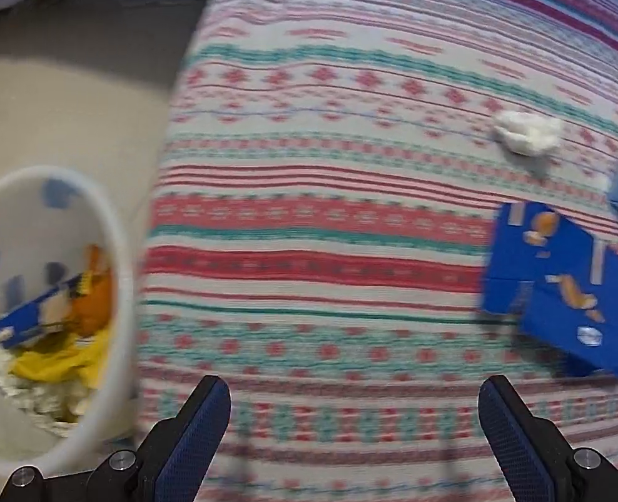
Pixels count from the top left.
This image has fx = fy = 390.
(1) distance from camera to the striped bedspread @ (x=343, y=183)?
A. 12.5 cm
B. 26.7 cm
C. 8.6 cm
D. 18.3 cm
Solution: D. 18.3 cm
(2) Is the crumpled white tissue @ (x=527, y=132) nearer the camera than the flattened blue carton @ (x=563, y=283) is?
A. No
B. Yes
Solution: A. No
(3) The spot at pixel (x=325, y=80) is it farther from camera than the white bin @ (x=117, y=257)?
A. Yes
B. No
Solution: A. Yes
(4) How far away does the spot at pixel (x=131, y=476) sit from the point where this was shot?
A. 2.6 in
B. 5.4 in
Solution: A. 2.6 in
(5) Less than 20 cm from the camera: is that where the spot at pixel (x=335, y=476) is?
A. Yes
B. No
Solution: A. Yes
